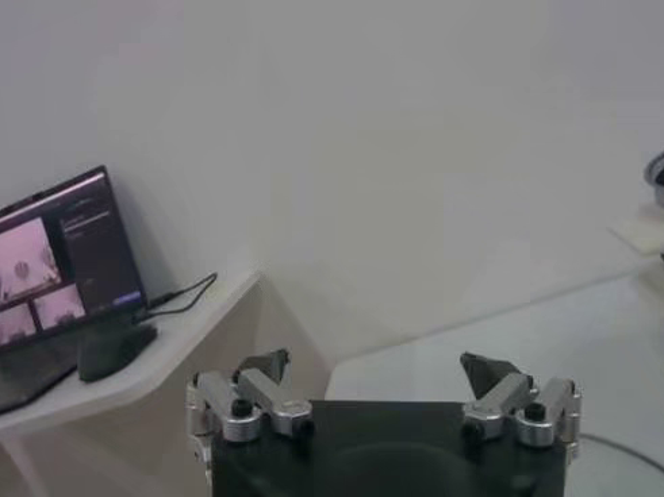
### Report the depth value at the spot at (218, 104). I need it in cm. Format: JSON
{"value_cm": 69.4}

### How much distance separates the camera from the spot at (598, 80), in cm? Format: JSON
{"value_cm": 58.6}

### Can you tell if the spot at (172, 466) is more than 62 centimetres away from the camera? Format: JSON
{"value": true}

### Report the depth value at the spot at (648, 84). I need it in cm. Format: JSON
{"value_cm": 57.6}

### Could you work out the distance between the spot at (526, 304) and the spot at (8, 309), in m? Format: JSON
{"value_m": 0.894}

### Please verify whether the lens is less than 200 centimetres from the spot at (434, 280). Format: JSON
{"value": true}

